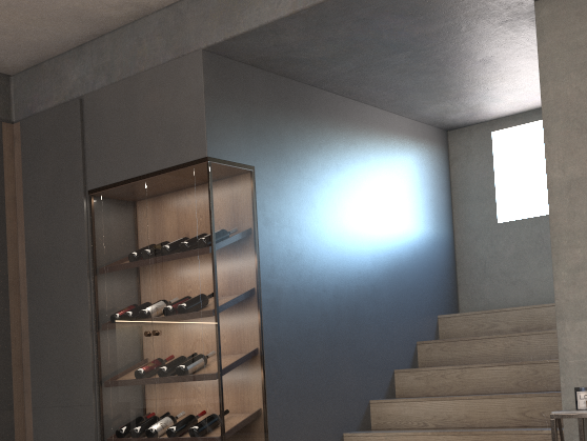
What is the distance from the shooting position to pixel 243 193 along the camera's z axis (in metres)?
5.03

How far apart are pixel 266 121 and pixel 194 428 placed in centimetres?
174

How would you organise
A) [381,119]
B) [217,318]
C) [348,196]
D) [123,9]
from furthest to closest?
[381,119], [348,196], [123,9], [217,318]

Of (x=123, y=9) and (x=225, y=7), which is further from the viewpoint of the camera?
(x=123, y=9)

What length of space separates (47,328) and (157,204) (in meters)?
1.16

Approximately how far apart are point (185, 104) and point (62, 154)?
41.5 inches

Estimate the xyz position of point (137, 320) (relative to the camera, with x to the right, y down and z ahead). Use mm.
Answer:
(-861, 552, 5133)

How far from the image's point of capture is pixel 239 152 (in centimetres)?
505

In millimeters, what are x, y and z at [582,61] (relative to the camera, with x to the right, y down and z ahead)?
(1330, -725, 4353)

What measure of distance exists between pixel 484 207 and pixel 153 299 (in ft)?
8.51

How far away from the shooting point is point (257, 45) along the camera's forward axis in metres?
4.96

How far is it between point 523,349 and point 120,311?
2.41 meters

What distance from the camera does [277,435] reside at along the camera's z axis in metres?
4.92

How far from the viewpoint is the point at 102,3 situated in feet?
16.8

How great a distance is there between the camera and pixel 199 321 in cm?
481

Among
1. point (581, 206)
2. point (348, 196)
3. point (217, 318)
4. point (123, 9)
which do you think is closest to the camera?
point (581, 206)

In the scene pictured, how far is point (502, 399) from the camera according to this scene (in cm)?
500

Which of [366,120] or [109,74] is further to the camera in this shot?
[366,120]

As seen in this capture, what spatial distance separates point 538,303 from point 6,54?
369 cm

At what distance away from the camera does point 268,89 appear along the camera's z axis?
532cm

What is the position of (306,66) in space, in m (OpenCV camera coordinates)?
(0.08, -0.84, 5.30)

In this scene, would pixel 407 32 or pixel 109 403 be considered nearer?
pixel 407 32

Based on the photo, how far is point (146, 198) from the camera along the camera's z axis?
5673 mm
